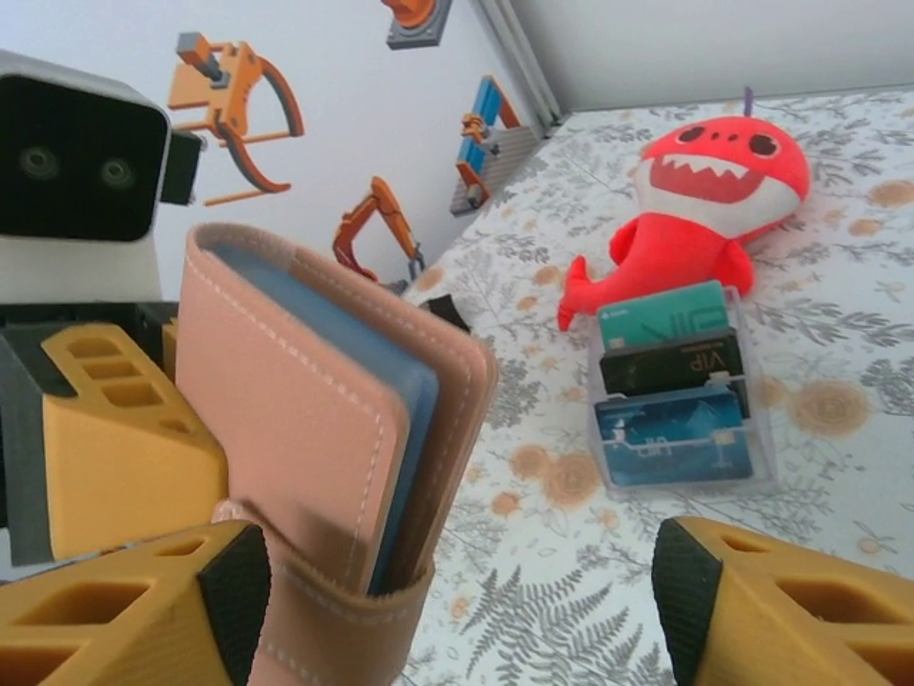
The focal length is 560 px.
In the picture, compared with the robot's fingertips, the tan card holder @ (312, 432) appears higher.
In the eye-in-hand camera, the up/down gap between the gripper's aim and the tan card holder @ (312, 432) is 2 cm up.
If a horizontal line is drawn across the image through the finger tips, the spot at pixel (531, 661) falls below it.
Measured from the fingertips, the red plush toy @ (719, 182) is 41 cm away.
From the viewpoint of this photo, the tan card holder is 9 cm away.
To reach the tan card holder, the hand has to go left.
